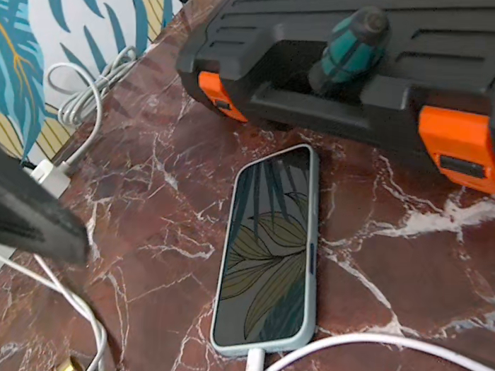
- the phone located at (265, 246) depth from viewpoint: 34.4 centimeters
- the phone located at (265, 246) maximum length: 14.7 centimeters
